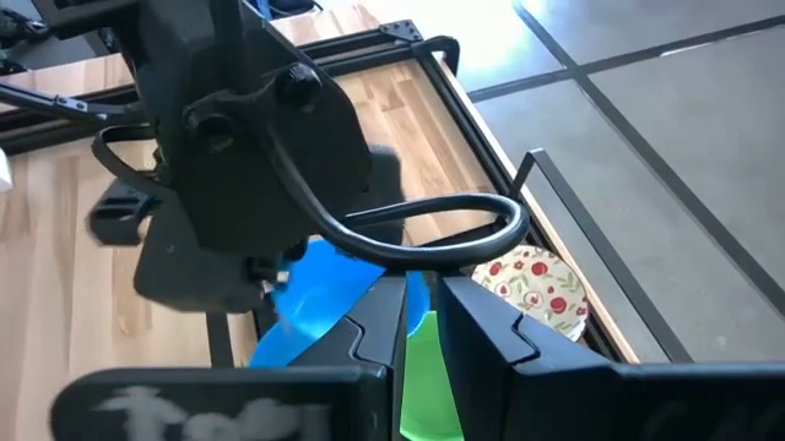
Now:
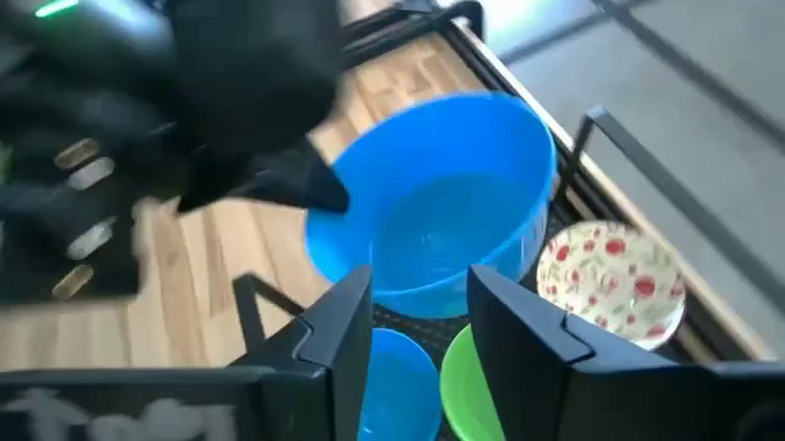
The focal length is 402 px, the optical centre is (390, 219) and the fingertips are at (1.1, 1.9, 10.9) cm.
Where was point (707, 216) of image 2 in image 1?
[613, 256]
